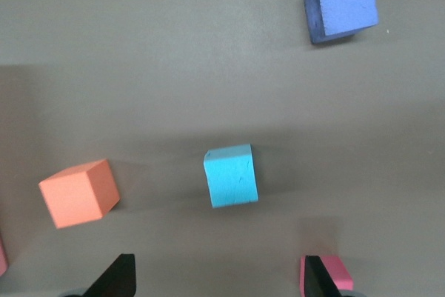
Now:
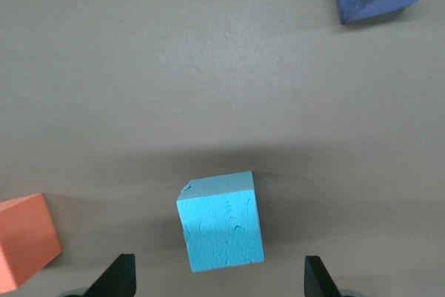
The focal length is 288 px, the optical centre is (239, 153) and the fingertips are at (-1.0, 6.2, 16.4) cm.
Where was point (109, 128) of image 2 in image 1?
[152, 115]
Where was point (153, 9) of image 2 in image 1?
[183, 34]
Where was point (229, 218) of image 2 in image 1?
[236, 173]
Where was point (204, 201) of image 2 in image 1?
[220, 162]
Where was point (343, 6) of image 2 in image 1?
[312, 34]
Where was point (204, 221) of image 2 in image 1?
[220, 175]
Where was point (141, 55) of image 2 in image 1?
[174, 64]
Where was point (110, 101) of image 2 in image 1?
[153, 96]
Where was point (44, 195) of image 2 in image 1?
[108, 160]
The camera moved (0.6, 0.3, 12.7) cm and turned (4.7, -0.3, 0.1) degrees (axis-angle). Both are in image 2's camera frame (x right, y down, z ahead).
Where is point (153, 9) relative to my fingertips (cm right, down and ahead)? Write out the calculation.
Match in image 1: (183, 34)
Lens distortion: small
Corrected for the turn = (183, 34) rotated by (-4.7, 0.3, -0.1) degrees = (186, 61)
Shift in y = 61 - 9 = 52 px
Pixels from centre = 61 - 153 = -92 px
Depth = (focal length * move down - pixels from centre * move ahead) / shift = (288 * 0.3 - (-92) * 12.7) / 52 = (86.4 - (-1168.4)) / 52 = 1254.8 / 52 = 24.1 cm
Right of the camera = (x - centre x) * depth / focal length = (153 - 239) * 24.1 / 288 = -7.2 cm
Down from the camera = (y - centre y) * depth / focal length = (9 - 153) * 24.1 / 288 = -12.1 cm
Offset = (right, down, depth) - fingertips = (-7.2, -12.1, 24.1) - (-1.0, 6.2, 16.4) = (-6.2, -18.3, 7.7) cm
Between the fingers? no
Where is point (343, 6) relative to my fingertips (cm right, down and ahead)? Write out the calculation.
Match in image 1: (312, 34)
Lens distortion: small
Corrected for the turn = (312, 34) rotated by (-4.7, 0.3, -0.1) degrees = (311, 61)
Shift in y = 61 - 6 = 55 px
Pixels from centre = 61 - 153 = -92 px
Depth = (focal length * move down - pixels from centre * move ahead) / shift = (288 * 0.3 - (-92) * 12.7) / 55 = (86.4 - (-1168.4)) / 55 = 1254.8 / 55 = 22.8 cm
Right of the camera ~ 8.4 cm
Down from the camera ~ -11.8 cm
Offset = (right, down, depth) - fingertips = (8.4, -11.8, 22.8) - (-1.0, 6.2, 16.4) = (9.4, -18.0, 6.4) cm
Between the fingers? no
